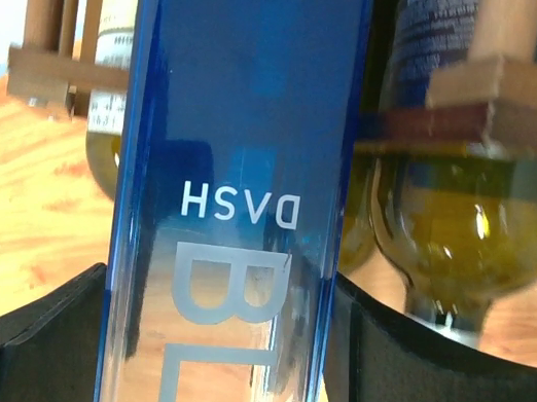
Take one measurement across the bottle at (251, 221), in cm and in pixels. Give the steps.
Real span ≈ 5.9 cm
Opposite edges: (115, 206), (340, 232)
Apparent span = √((340 − 115)² + (232 − 206)²) = 226 px
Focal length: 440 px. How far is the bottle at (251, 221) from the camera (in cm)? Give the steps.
Distance from the camera = focal length × real span / apparent span = 440 × 5.9 / 226 = 11.5 cm
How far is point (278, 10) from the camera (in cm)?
11.0
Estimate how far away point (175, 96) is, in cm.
10.8
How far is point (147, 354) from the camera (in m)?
0.112
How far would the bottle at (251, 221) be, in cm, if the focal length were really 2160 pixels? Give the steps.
Distance from the camera = focal length × real span / apparent span = 2160 × 5.9 / 226 = 56.4 cm
